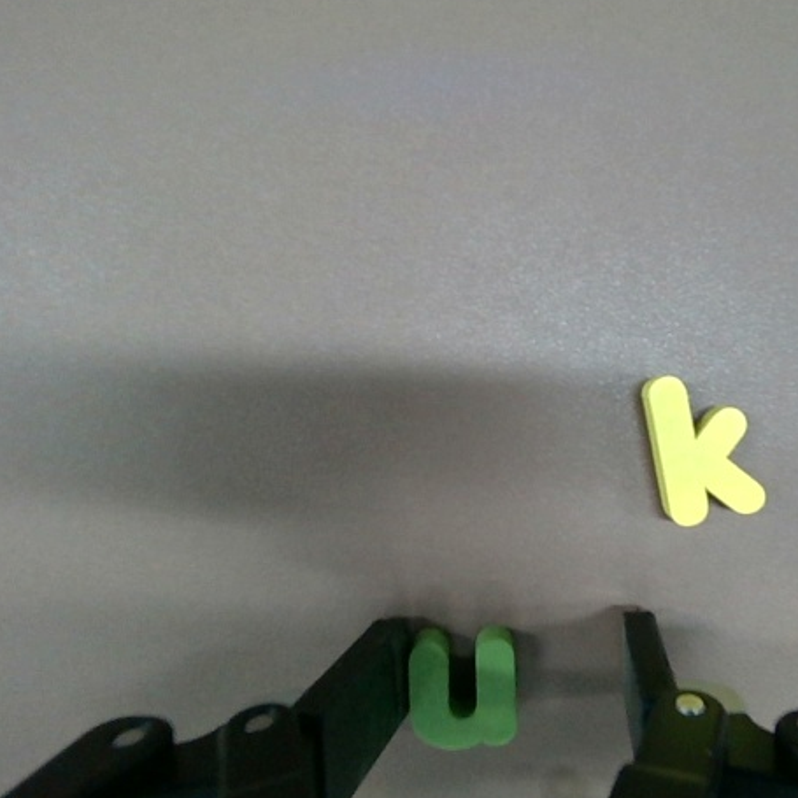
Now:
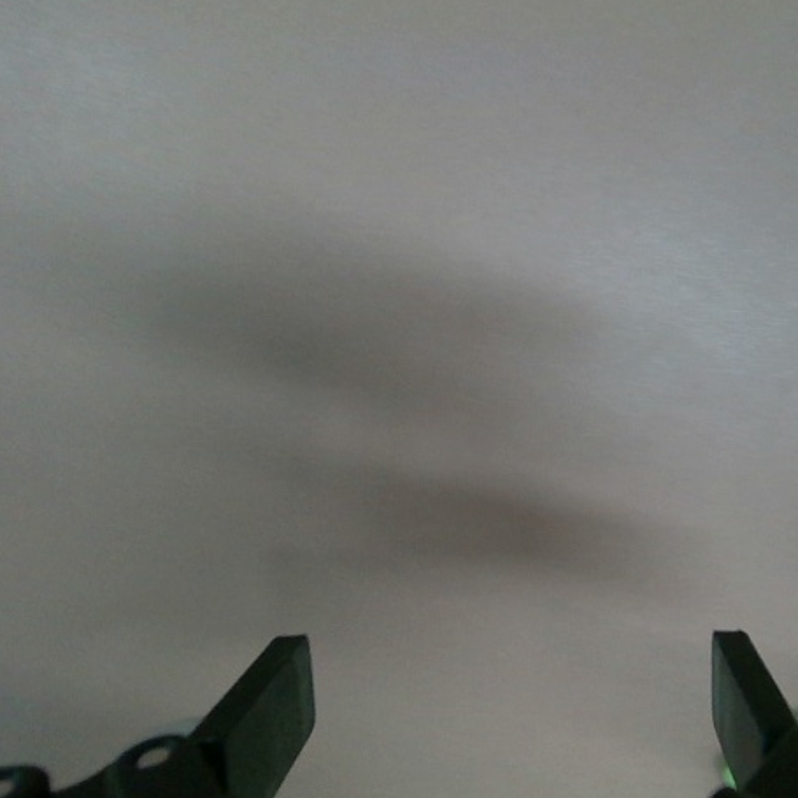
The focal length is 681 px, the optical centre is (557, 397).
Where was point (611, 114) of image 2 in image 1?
out of view
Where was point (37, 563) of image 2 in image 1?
out of view
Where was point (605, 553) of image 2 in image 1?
[197, 592]
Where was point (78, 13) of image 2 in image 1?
out of view
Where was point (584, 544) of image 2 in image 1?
[160, 586]
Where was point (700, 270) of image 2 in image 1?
[242, 135]
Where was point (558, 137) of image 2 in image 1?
out of view
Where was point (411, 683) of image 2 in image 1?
out of view
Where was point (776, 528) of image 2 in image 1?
[455, 500]
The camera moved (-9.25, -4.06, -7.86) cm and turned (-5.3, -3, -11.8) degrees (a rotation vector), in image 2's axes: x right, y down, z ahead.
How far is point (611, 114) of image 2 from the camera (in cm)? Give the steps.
In image 1: out of view, so can't triangulate
Depth ≈ 21.3 cm
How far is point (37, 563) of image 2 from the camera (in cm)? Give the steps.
In image 1: out of view, so can't triangulate
Depth ≈ 22.6 cm
